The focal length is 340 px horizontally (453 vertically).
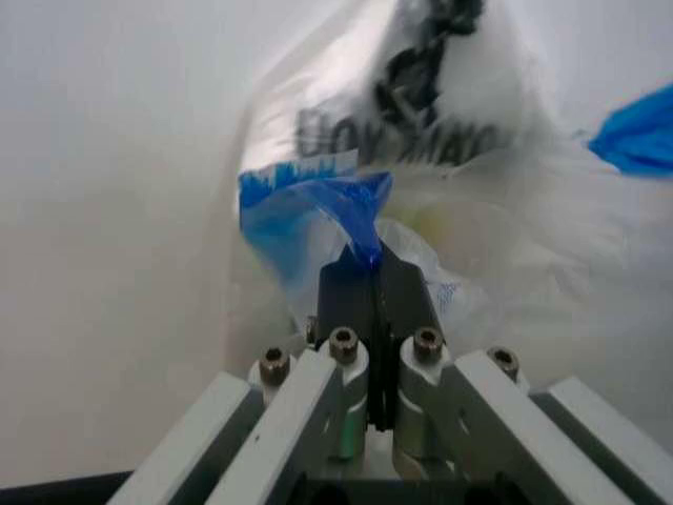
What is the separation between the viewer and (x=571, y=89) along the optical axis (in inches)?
14.85

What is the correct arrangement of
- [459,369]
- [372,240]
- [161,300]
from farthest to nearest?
[161,300] → [372,240] → [459,369]

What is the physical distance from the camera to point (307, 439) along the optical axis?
0.067 m

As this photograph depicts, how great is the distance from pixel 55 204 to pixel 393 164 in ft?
1.007

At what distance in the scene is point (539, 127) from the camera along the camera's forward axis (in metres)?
0.342

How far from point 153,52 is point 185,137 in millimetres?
55

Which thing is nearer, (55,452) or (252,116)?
(252,116)

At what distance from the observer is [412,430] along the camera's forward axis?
91 mm

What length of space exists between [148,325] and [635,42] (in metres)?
0.583

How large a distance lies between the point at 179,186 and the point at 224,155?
0.158 feet

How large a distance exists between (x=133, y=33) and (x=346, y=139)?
0.578ft

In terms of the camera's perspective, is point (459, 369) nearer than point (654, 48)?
Yes

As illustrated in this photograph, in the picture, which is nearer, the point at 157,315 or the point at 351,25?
the point at 351,25

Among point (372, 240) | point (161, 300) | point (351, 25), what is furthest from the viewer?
point (161, 300)

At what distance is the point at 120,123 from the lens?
11.16 inches

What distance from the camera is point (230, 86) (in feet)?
0.959

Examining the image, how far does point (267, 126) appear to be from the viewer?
28.1 centimetres

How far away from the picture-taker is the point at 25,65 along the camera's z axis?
253mm

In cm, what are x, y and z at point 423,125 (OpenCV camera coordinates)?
(8.0, -8.6, 30.8)

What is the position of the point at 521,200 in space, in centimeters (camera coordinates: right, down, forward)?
(21.3, -4.4, 38.6)

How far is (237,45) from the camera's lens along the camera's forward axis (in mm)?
280

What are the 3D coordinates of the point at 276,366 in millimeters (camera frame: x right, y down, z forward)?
(-15, 22, 88)

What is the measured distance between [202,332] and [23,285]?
6.55 inches
